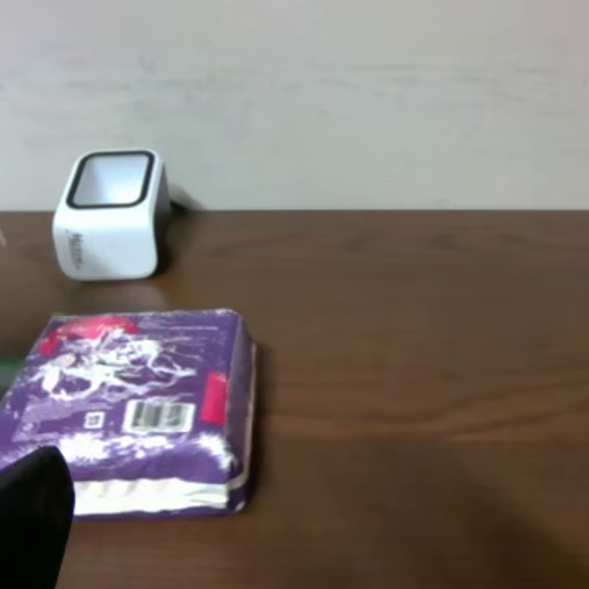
1. Tell me which way, left or right, the TCP should go for the barcode at pixel <157, 416>. Return JSON.
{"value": "left"}
2. How far in front of the end effector tip, along its axis, is the barcode at pixel <157, 416> in centimeters? Return JSON.
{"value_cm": 13}
